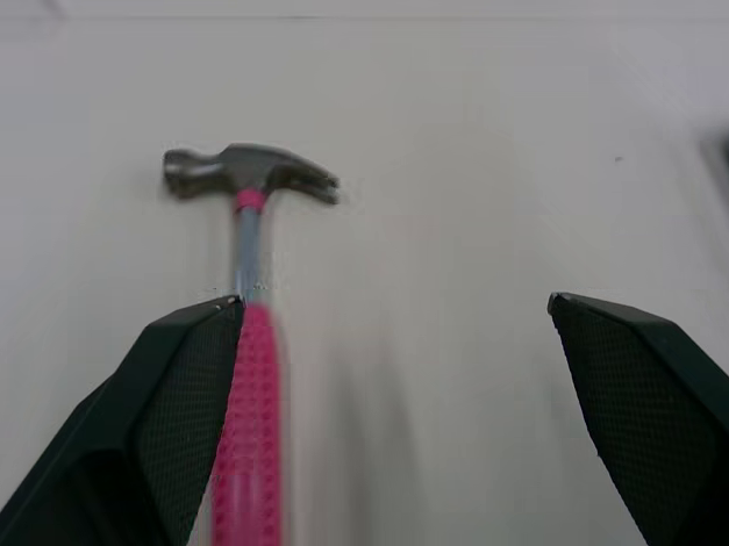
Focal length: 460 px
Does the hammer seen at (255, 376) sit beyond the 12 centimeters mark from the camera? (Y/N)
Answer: Y.
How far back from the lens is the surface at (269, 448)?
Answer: 14.8 centimeters.
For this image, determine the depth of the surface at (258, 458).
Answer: 14.7 centimeters.
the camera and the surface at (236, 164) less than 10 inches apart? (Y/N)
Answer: Y.
